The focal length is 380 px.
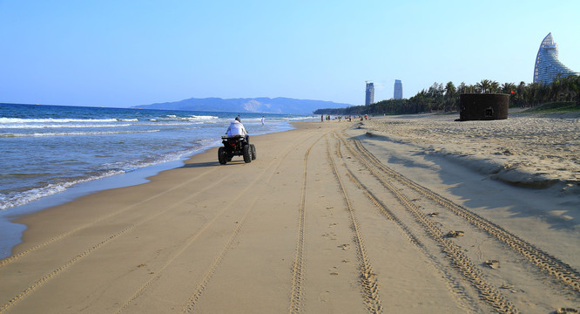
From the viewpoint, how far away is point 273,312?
298cm

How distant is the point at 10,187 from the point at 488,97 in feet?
107

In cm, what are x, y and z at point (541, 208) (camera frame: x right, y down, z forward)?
(341, 69, 511)

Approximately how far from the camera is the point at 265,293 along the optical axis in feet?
10.8

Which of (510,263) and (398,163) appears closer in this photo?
(510,263)

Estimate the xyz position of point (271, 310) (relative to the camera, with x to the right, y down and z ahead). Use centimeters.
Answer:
(-15, 123, 302)

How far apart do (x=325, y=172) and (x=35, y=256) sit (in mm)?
7059

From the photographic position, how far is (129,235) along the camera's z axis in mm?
5082

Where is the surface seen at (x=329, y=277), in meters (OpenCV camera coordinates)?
(0.37, 1.14, 3.54)

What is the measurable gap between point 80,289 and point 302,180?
236 inches

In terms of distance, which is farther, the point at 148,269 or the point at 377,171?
the point at 377,171

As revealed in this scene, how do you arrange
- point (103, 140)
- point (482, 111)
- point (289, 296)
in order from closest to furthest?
point (289, 296) → point (103, 140) → point (482, 111)

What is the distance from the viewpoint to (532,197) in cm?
560

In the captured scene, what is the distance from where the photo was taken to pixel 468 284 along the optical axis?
3.27m

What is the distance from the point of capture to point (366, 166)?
1095 cm

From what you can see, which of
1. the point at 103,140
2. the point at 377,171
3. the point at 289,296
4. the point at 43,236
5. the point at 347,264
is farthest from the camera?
the point at 103,140

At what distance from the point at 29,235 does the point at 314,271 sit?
4118 millimetres

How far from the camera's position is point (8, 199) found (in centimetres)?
736

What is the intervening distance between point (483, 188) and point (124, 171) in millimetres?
9639

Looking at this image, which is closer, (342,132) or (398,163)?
(398,163)

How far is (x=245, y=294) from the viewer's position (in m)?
3.28

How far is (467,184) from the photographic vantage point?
7.16 metres

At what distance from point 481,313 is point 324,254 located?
1711 millimetres
